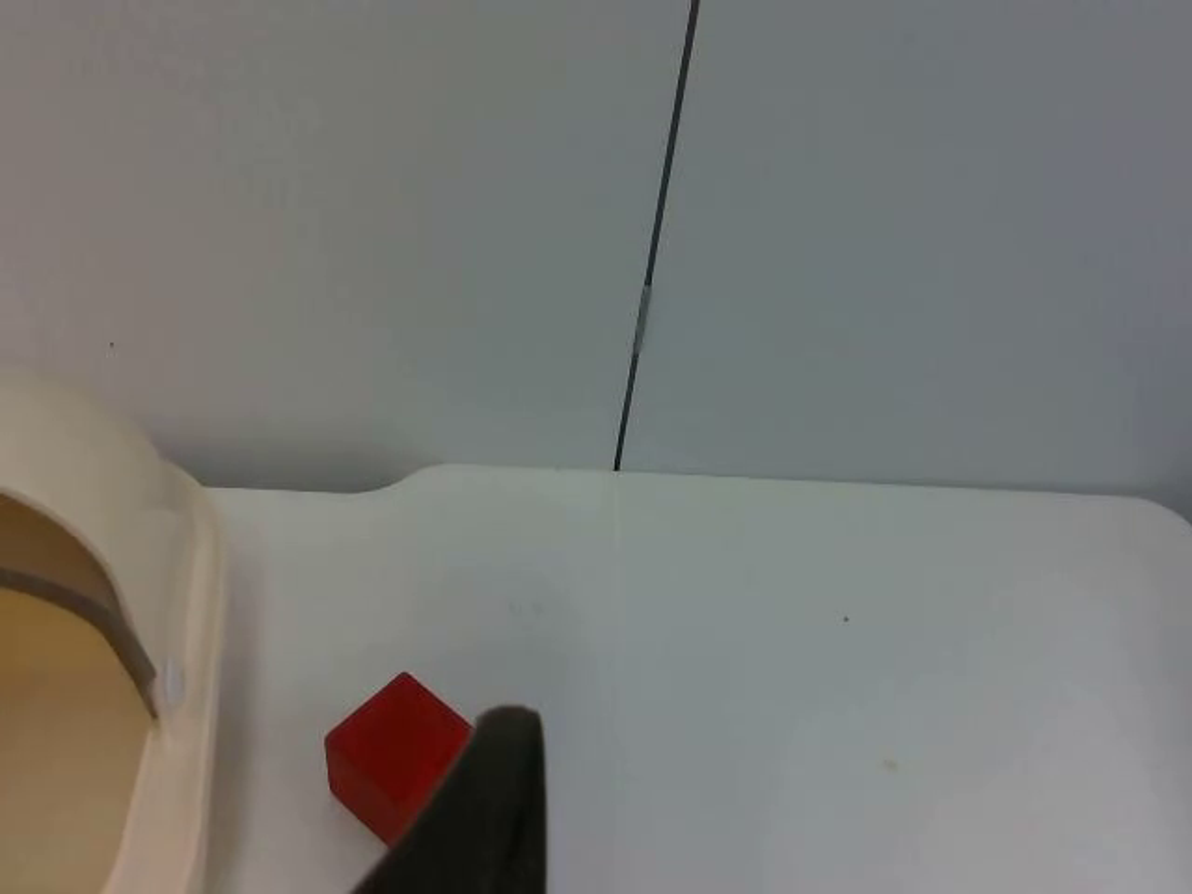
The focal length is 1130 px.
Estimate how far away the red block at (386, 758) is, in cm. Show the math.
Actual size ≈ 6.3 cm
Edges: (347, 805), (437, 698)
Apparent size = √((437 - 347)² + (805 - 698)²) = 140 px
Distance from the camera = focal length · actual size / apparent size = 1130 · 6.3 / 140 = 50.9 cm
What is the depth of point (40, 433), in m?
0.36
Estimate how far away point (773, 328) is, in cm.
63.0
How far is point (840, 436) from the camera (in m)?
0.70
